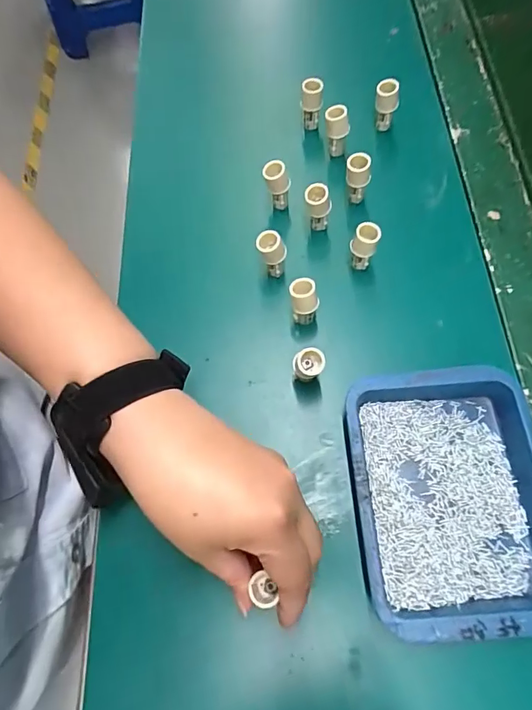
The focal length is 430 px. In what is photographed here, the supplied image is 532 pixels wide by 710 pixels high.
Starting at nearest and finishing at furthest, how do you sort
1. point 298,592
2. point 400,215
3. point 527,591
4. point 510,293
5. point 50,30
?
point 298,592 → point 527,591 → point 510,293 → point 400,215 → point 50,30

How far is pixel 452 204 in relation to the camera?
0.37 m

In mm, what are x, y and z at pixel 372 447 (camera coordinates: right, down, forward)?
(73, 64, 295)

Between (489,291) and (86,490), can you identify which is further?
(489,291)

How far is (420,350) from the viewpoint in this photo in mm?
342

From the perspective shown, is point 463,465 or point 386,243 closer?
point 463,465

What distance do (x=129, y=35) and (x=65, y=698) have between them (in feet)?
5.34

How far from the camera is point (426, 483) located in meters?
0.29

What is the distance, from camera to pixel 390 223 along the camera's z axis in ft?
1.22

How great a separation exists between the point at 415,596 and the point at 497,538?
0.07m

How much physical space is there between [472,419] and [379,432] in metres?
0.07

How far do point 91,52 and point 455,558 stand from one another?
1.72 metres

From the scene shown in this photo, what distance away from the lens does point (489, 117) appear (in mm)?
404

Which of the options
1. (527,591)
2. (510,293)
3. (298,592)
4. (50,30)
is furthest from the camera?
(50,30)

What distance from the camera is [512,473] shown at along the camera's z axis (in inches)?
11.26

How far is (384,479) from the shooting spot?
0.28 metres

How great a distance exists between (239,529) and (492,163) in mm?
381

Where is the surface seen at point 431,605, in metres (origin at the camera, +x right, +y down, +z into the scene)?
(0.098, 0.149, 0.254)

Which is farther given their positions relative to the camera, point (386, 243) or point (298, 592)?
point (386, 243)

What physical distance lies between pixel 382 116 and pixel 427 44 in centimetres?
12.4

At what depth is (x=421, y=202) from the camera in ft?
1.23

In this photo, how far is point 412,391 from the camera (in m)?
0.30

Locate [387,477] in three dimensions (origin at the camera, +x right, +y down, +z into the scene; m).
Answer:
(0.082, 0.082, 0.287)
